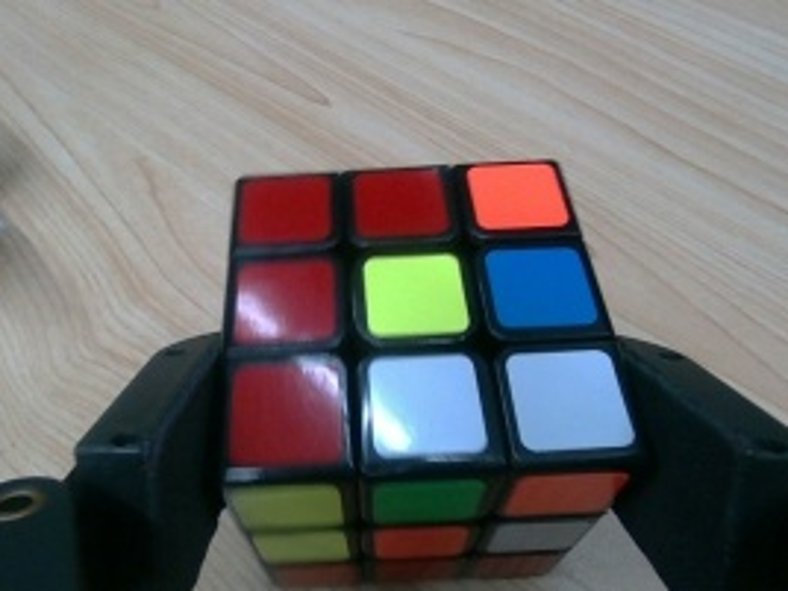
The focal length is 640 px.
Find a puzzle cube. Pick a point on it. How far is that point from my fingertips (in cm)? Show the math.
Where the fingertips would meet: at (399, 389), depth ≈ 11.2 cm
Puzzle cube: at (418, 316), depth ≈ 8.1 cm
Forward = object depth - fingertip depth = 8.1 - 11.2 = -3.1 cm
Right of the fingertips ≈ 0.0 cm
Down from the fingertips ≈ -1.1 cm
Distance = √(forward² + right² + down²) = √((-3.1)² + 0.0² + (-1.1)²) = 3.3 cm
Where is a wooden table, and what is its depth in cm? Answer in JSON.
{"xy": [92, 133], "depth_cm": 20.4}
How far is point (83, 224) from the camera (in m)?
0.182
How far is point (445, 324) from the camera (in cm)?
8.1
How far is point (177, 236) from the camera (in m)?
0.178
